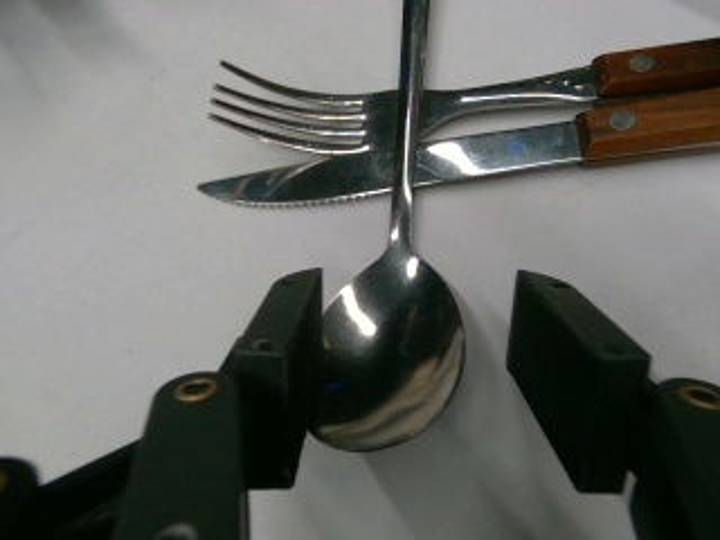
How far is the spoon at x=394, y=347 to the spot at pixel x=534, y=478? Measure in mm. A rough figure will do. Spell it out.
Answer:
thirty-nine millimetres
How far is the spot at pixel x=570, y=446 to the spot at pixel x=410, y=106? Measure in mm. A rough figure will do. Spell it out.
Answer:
one hundred millimetres
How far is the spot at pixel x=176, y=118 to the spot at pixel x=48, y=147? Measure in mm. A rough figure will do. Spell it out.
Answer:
forty-seven millimetres
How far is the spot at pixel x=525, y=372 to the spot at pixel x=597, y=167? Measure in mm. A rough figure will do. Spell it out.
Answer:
sixty-three millimetres
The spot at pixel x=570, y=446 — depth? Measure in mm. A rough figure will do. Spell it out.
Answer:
seventy-three millimetres
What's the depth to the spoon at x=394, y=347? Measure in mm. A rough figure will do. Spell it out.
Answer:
ninety-one millimetres
